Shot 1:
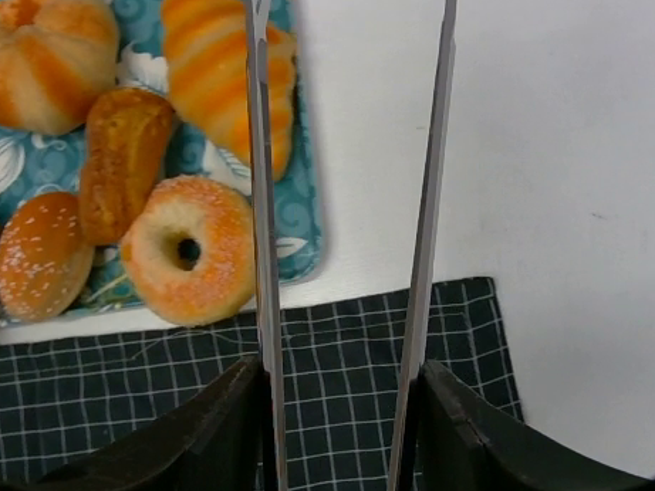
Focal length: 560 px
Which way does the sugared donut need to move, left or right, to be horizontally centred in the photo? right
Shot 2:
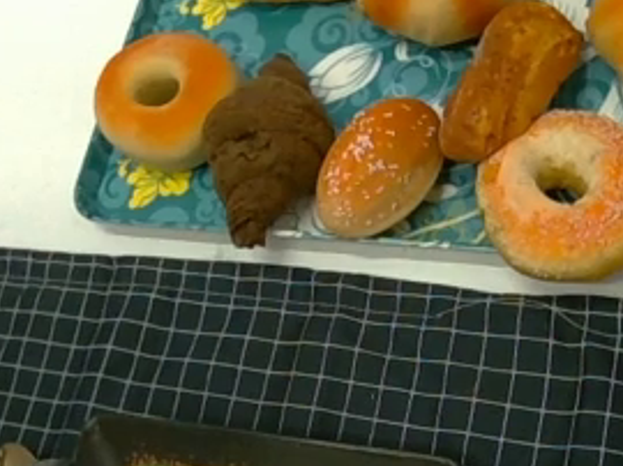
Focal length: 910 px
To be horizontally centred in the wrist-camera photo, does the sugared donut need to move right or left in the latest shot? left
